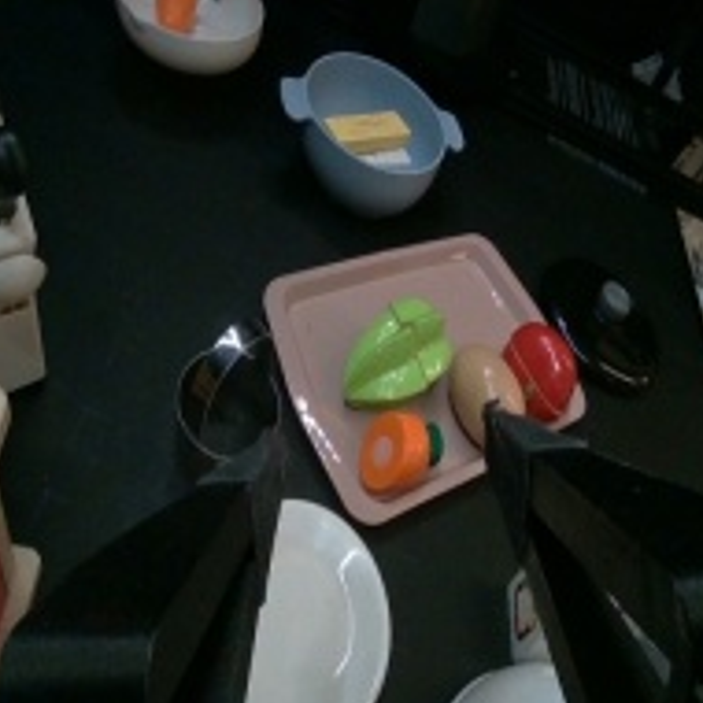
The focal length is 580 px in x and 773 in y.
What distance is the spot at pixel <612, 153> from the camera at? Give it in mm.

751 millimetres

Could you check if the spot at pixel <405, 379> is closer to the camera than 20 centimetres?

no

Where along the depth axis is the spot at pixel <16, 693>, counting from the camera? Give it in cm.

5.9 centimetres

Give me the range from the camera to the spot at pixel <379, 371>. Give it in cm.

42.7 centimetres

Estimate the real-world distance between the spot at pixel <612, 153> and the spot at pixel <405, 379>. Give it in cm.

49.1 centimetres

